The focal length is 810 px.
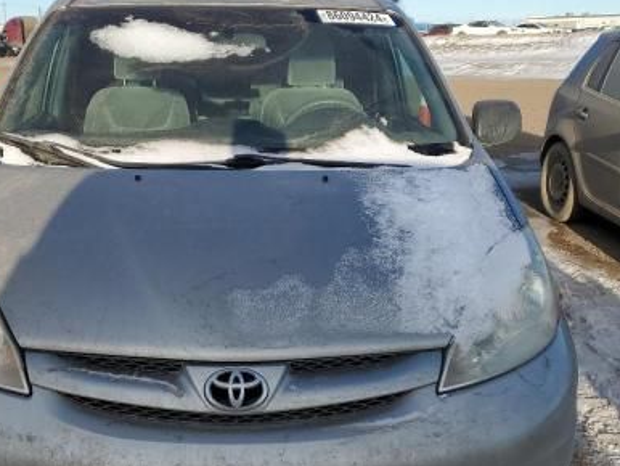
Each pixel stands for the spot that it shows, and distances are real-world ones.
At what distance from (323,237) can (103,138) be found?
106 cm

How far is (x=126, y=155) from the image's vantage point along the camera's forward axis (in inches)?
109

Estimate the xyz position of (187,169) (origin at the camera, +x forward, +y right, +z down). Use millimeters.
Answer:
(2670, -408, -210)

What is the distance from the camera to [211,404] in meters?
1.80

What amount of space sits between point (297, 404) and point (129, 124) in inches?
63.2

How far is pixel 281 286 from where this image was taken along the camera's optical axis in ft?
6.77

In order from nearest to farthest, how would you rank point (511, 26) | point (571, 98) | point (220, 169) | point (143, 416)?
point (143, 416) → point (220, 169) → point (571, 98) → point (511, 26)

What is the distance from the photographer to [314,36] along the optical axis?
3.43m

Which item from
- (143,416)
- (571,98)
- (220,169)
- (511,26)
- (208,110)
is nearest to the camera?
(143,416)

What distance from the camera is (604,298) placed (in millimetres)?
4929

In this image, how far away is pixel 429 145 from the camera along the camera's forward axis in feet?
9.98

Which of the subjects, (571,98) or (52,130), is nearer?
(52,130)

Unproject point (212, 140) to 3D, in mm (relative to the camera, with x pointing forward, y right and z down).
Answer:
(2918, -351, -331)

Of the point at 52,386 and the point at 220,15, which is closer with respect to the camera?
the point at 52,386

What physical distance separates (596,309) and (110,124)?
3022 millimetres

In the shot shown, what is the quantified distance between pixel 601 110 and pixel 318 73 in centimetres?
354

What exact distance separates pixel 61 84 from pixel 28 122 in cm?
27

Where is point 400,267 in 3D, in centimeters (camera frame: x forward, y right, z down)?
(220, 24, 9)

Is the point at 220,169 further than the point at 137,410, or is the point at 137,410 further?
the point at 220,169

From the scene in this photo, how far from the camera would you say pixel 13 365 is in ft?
6.10

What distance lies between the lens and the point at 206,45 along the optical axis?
330 centimetres

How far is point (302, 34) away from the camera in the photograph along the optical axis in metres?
3.41

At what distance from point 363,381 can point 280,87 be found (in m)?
1.70
